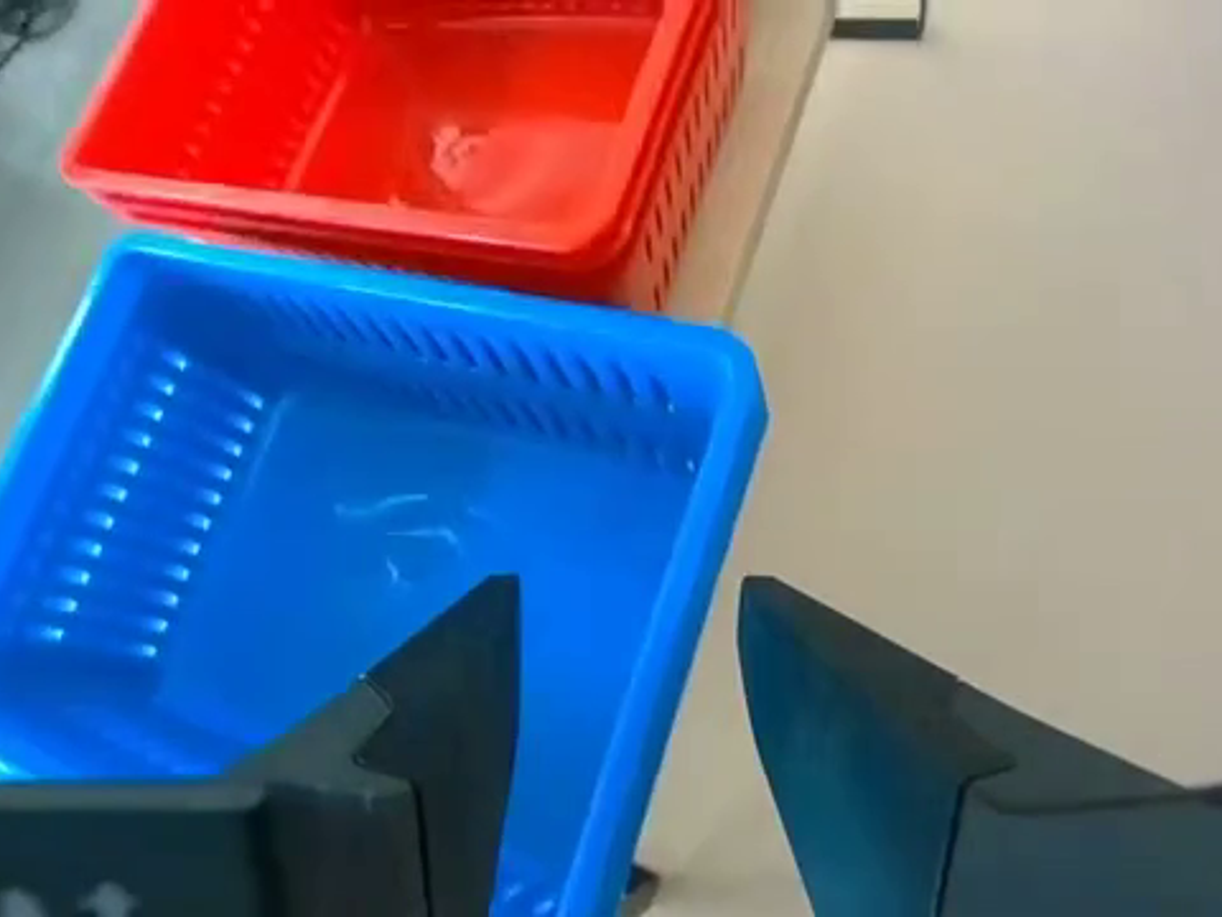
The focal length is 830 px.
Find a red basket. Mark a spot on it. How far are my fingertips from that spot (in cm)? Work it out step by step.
Where the fingertips would meet: pixel (633, 609), depth ≈ 11.0 cm
Red basket: pixel (276, 161), depth ≈ 26.1 cm
Ahead = object depth - fingertip depth = 26.1 - 11.0 = 15.1 cm
Right of the fingertips ≈ -9.9 cm
Down from the fingertips ≈ -11.6 cm
Straight-line distance = sqrt(ahead^2 + right^2 + down^2) = sqrt(15.1^2 + (-9.9)^2 + (-11.6)^2) = 21.5 cm
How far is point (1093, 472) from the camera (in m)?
0.299
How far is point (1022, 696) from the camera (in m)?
0.288
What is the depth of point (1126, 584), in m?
0.286
